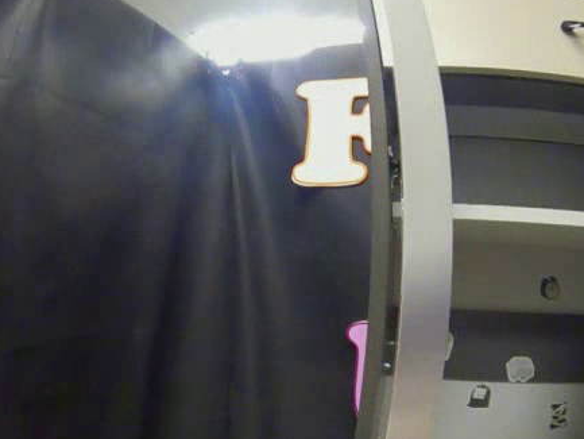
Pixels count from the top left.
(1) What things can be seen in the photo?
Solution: Black curtain-like sheet, cut-out letters, shelves, stickers, bright light
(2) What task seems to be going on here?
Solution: It isn't clear, as nothing is being held or moved in view.
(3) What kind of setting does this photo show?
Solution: Indoors, by a cabinet with shelves
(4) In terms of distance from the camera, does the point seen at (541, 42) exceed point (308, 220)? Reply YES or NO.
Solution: NO
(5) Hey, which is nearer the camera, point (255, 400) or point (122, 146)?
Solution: Point (122, 146)
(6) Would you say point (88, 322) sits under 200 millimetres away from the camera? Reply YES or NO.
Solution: NO
